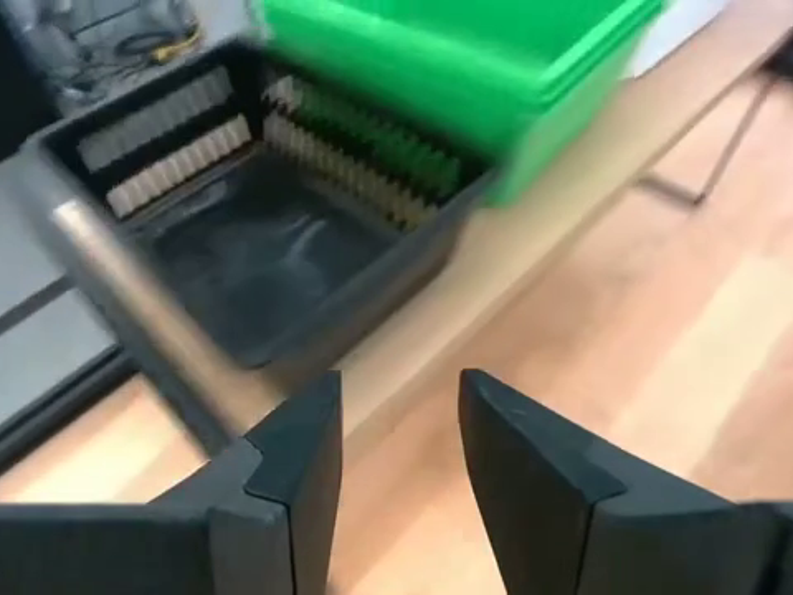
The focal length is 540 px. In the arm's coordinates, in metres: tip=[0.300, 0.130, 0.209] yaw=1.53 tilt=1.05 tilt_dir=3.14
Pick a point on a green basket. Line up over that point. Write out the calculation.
Green basket: at (503, 68)
Where the gripper would land: below the picture
Offset right in the picture ~ 0.042 m
Offset up in the picture ~ 0.119 m
Picture right, in the arm's axes = (cos(yaw), sin(yaw)) = (cos(1.53), sin(1.53)) = (0.041, 0.999)
Picture up, in the arm's axes = (-sin(yaw), cos(yaw)) = (-0.999, 0.041)
Move = offset right * picture right + offset up * picture up = 0.042 * (0.041, 0.999) + 0.119 * (-0.999, 0.041) = (-0.117, 0.047) m
Target = tip + move = (0.300, 0.130) + (-0.117, 0.047) = (0.183, 0.177) m
Length of the move = sqrt((-0.117)**2 + 0.047**2) = 0.126 m
Lined up already (within 0.02 m)? 0.126 >= 0.02, so no
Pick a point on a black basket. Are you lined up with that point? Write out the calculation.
Black basket: at (289, 200)
Where the gripper would land: below the picture
Offset right in the picture ~ -0.043 m
Offset up in the picture ~ 0.146 m
Picture right, in the arm's axes = (cos(yaw), sin(yaw)) = (cos(1.53), sin(1.53)) = (0.041, 0.999)
Picture up, in the arm's axes = (-sin(yaw), cos(yaw)) = (-0.999, 0.041)
Move = offset right * picture right + offset up * picture up = -0.043 * (0.041, 0.999) + 0.146 * (-0.999, 0.041) = (-0.148, -0.037) m
Target = tip + move = (0.300, 0.130) + (-0.148, -0.037) = (0.152, 0.093) m
Length of the move = sqrt((-0.148)**2 + (-0.037)**2) = 0.153 m
Lined up (within 0.02 m)? 0.153 >= 0.02, so no
